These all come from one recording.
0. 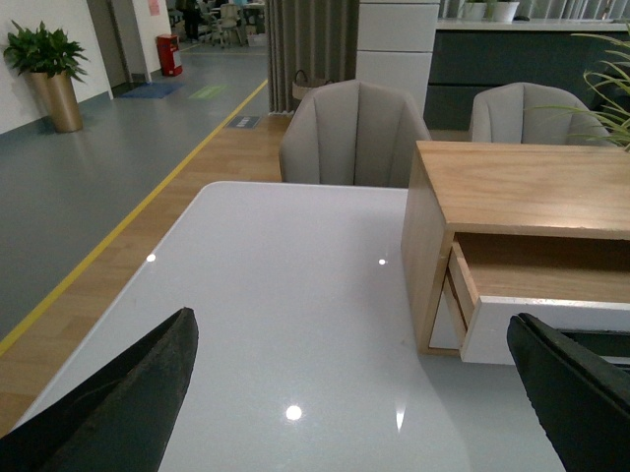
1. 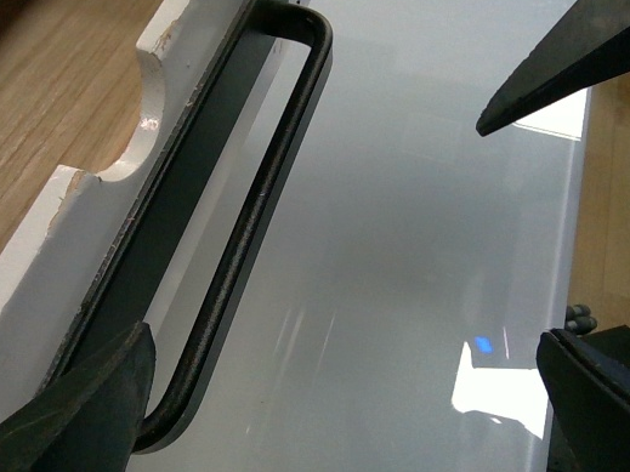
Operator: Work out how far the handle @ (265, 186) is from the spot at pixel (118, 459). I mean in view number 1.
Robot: 8.4 cm
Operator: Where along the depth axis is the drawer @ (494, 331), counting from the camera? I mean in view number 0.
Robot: 34.8 cm
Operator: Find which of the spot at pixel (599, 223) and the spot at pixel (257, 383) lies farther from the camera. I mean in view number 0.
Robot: the spot at pixel (257, 383)
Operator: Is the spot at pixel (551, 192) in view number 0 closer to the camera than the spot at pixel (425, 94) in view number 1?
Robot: nope
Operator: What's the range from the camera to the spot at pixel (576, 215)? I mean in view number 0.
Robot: 41.8 cm
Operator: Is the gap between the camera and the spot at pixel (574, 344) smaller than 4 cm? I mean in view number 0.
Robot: nope
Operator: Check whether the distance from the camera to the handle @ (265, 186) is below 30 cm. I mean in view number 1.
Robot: yep
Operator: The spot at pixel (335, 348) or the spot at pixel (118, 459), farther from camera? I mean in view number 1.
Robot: the spot at pixel (335, 348)
